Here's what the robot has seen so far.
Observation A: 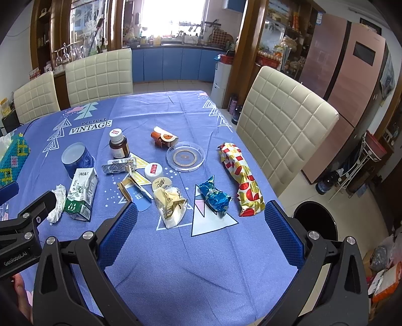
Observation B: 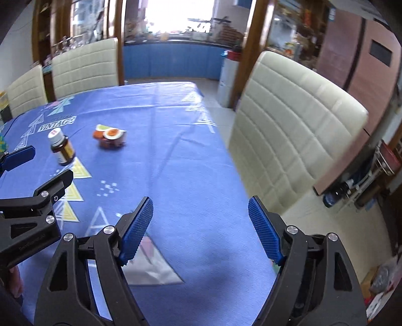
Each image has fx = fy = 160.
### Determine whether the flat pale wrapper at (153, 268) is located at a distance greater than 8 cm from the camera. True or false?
True

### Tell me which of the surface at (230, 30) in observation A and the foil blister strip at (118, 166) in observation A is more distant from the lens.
The surface at (230, 30) in observation A

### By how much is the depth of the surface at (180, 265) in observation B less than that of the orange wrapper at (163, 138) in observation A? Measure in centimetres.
19.4 cm

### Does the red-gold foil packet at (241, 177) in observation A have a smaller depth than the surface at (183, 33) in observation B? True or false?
True

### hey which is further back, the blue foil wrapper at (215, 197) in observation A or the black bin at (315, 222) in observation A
The black bin

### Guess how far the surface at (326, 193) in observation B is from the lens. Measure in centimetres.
114.8 cm

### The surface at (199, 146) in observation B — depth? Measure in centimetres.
30.1 cm

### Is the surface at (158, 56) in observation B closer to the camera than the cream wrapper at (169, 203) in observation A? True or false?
False

